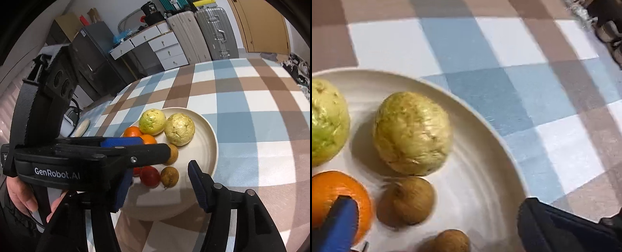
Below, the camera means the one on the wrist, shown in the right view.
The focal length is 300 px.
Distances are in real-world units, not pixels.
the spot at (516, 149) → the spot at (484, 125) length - 6.5cm
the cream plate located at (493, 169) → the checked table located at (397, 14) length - 19.2cm
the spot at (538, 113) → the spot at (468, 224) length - 15.1cm
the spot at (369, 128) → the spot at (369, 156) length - 2.2cm
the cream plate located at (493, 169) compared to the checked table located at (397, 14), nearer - the cream plate
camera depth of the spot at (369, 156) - 20.9cm
